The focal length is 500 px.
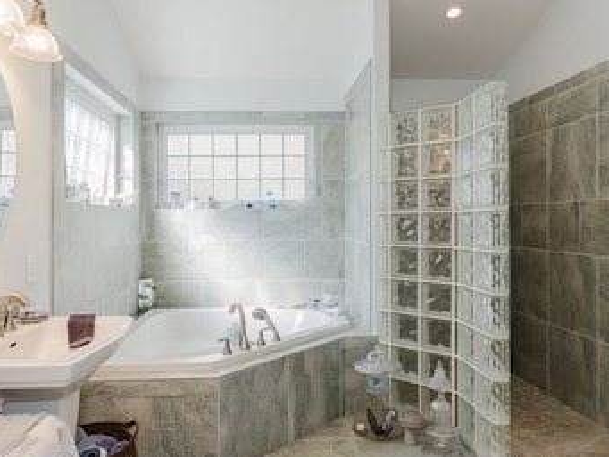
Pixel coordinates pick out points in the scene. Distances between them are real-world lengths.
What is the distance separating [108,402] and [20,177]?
1.12 metres

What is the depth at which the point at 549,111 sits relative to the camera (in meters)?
3.40

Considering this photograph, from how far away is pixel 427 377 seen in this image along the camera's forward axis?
2906 millimetres

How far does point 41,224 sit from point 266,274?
2.07 metres

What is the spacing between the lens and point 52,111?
2394 mm

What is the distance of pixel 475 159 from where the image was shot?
8.28ft

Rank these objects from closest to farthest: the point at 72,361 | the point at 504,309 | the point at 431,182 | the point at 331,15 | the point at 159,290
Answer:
the point at 72,361 → the point at 504,309 → the point at 431,182 → the point at 331,15 → the point at 159,290

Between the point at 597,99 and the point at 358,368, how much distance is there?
2.14 meters

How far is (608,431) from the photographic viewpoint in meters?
2.90

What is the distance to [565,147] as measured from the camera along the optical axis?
128 inches

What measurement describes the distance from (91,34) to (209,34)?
3.01ft

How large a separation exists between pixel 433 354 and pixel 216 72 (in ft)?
8.87

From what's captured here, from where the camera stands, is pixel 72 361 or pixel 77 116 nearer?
pixel 72 361

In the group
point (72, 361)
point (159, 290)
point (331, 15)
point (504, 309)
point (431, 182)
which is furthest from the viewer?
point (159, 290)

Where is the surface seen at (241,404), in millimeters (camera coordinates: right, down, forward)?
(-315, 887, 2571)

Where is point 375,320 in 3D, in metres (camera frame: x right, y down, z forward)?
(0.46, 0.58, 3.22)

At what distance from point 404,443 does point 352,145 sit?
7.01 ft

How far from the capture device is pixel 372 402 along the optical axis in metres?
3.14

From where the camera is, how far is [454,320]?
277 cm

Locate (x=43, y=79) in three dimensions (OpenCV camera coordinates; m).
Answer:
(-1.21, -0.70, 2.31)

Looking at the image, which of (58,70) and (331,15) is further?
(331,15)

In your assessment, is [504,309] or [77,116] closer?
[504,309]

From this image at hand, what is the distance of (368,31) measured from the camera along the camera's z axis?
3228mm
